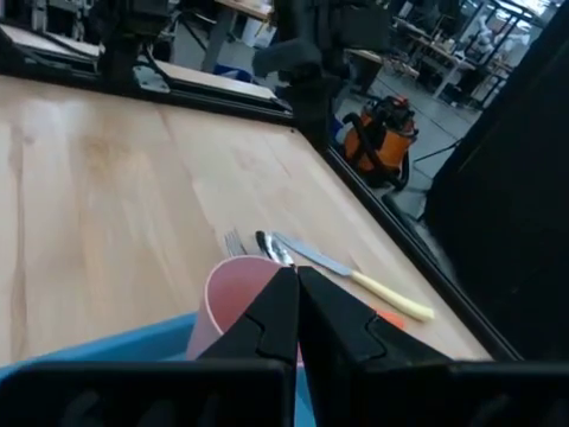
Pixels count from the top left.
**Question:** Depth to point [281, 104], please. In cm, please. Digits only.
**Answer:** 79.3

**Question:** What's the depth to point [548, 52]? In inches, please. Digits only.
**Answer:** 111.2

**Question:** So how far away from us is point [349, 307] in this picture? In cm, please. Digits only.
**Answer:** 7.9

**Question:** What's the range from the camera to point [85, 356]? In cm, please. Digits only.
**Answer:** 24.6

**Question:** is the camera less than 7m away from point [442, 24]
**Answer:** Yes

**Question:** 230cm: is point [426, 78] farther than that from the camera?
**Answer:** Yes

